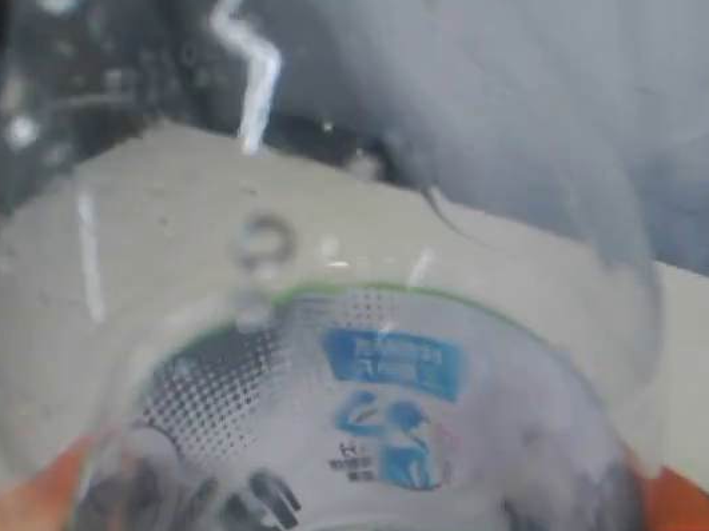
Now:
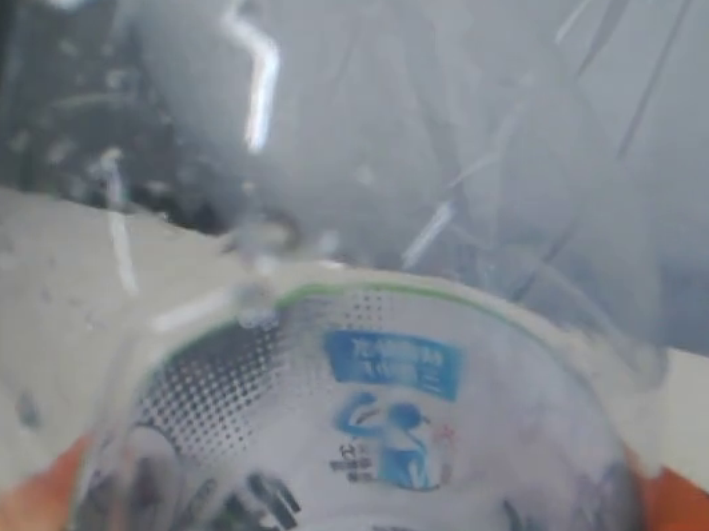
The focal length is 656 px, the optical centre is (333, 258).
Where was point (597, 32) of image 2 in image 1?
out of view
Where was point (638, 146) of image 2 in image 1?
out of view
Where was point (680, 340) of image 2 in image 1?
out of view
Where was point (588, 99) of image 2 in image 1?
out of view
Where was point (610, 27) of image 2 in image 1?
out of view
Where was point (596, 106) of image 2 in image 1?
out of view
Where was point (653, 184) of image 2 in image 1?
out of view
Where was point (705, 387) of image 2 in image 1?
out of view
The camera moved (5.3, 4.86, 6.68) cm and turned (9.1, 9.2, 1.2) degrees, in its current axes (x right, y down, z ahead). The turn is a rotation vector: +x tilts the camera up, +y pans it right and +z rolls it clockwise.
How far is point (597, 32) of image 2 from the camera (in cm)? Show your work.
In image 1: out of view, so can't triangulate
Estimated depth ≈ 36.0 cm
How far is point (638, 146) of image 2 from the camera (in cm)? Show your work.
In image 1: out of view, so can't triangulate
Estimated depth ≈ 38.1 cm
